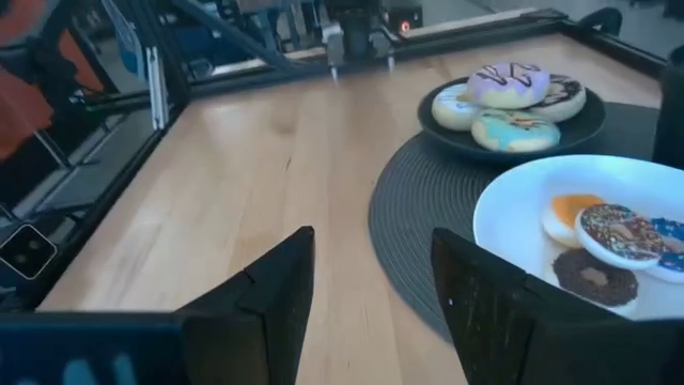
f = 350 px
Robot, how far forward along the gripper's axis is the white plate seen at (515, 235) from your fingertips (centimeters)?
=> About 15.8 centimeters along the axis.
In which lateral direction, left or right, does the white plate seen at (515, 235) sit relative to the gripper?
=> That's right.
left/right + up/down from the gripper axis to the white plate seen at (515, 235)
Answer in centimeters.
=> You'd move 13.2 centimeters right and 7.8 centimeters down.
